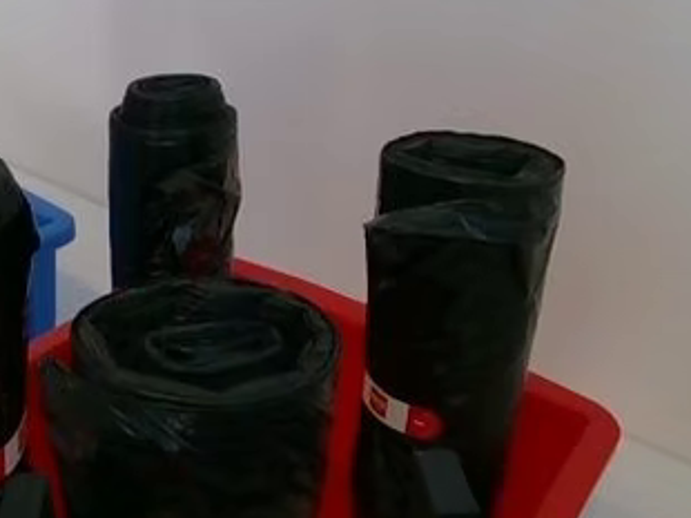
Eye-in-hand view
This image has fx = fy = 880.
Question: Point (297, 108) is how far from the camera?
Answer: ~446 millimeters

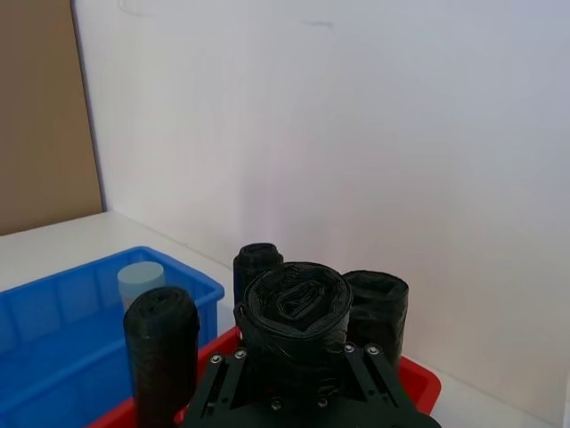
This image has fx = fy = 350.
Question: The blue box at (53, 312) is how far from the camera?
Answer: ~409 millimeters

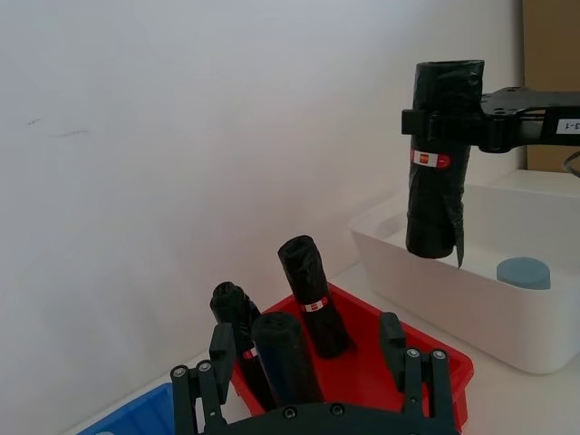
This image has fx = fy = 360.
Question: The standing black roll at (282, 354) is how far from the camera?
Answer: ~275 millimeters

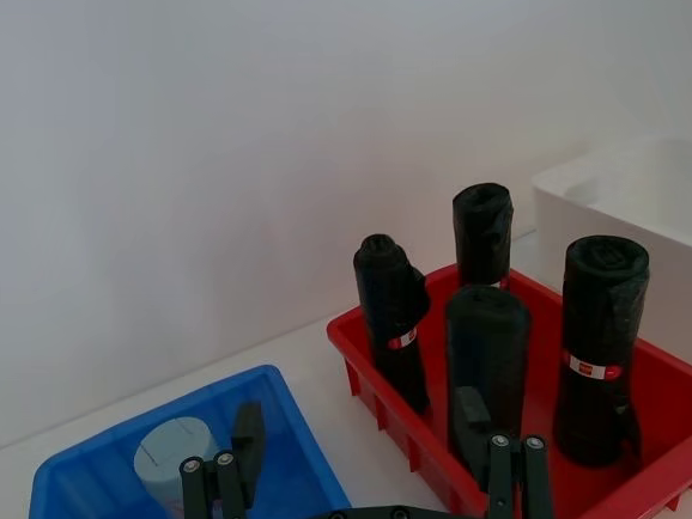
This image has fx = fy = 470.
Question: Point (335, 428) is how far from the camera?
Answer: ~400 millimeters

